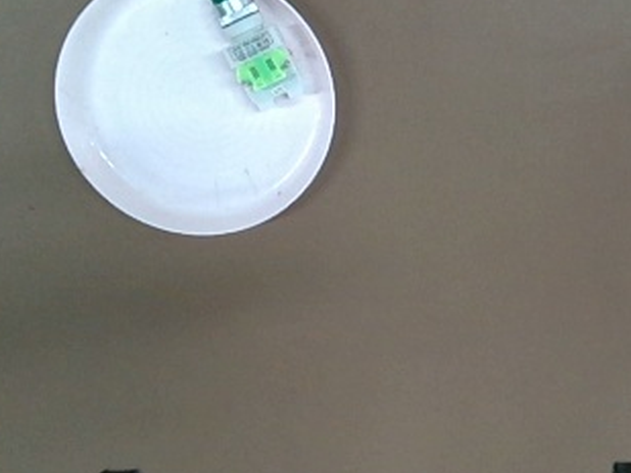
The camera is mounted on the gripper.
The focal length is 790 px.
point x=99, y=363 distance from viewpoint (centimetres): 63.4
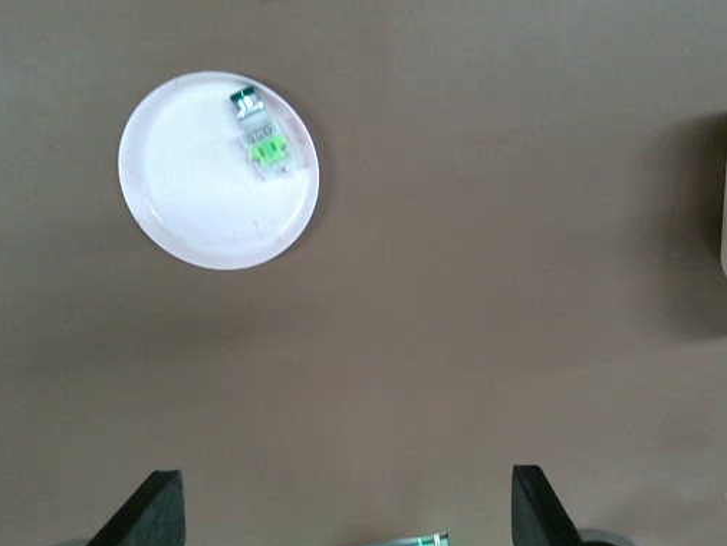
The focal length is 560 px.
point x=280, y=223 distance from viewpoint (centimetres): 56.1
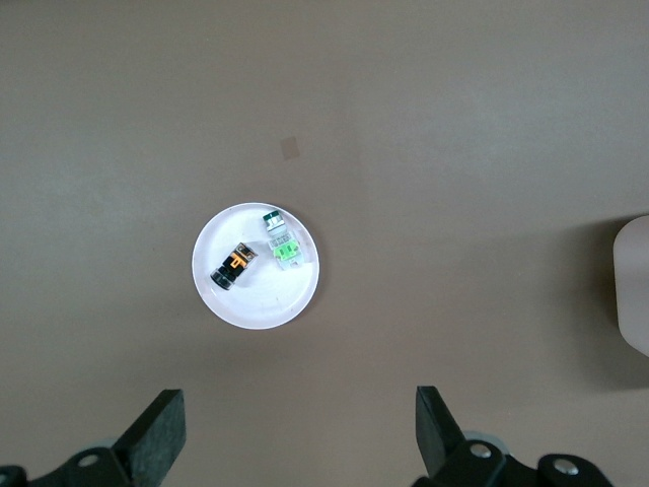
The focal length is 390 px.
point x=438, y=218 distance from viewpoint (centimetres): 56.8
